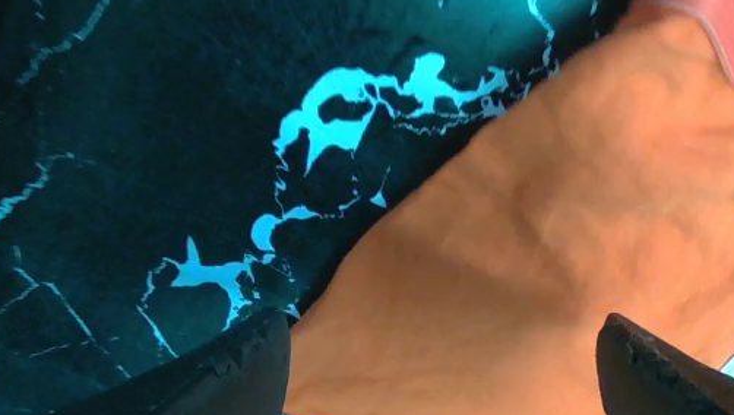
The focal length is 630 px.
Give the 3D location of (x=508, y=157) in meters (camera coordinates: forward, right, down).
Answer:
(0.143, 0.033, -0.012)

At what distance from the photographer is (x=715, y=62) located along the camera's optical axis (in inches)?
5.12

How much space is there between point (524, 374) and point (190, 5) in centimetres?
12.0

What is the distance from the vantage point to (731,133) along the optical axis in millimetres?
139

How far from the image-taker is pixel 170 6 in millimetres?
135

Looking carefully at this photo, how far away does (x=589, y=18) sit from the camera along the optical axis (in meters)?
0.133

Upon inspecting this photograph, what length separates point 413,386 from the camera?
0.172 meters

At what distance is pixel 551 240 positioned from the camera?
148 millimetres

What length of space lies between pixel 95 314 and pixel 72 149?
0.144 ft

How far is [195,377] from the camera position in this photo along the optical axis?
0.104 meters

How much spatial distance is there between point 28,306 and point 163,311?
32 millimetres

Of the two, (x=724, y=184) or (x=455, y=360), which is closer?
(x=724, y=184)

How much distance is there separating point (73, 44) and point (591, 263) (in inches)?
4.87

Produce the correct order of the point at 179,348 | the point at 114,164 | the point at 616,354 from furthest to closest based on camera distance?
the point at 179,348, the point at 114,164, the point at 616,354

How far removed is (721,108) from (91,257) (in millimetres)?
152

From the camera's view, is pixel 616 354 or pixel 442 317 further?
pixel 442 317

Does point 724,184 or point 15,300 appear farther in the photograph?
point 15,300

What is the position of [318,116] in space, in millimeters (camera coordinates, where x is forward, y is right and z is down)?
(144, -10, -20)

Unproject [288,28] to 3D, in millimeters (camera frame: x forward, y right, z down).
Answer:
(136, -15, -37)

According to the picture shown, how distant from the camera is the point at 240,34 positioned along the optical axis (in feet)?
0.450

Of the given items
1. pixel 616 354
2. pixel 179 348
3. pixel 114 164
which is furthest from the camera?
pixel 179 348

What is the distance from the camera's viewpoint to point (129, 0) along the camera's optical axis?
0.443 ft
